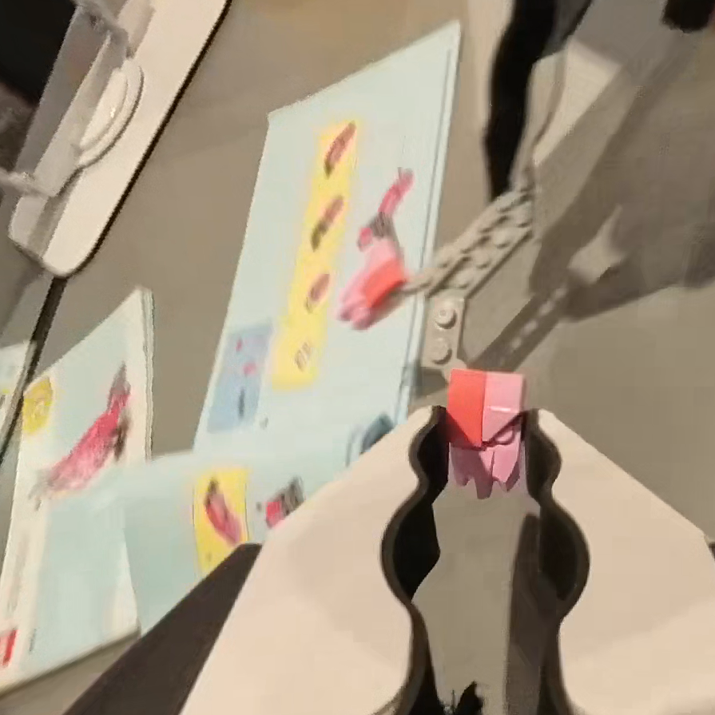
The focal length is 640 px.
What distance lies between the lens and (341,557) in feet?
0.298

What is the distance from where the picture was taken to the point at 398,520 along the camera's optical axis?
0.097 meters

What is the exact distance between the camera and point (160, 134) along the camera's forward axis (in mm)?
495

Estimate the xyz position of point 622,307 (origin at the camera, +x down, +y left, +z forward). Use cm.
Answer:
(-1.6, -8.7, 20.5)

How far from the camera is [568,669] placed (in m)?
0.067

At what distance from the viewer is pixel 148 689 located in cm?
7.4

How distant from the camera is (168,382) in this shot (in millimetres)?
369

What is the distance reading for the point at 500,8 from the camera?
0.176 m

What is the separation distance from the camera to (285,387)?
0.301 meters

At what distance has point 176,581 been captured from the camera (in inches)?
10.54
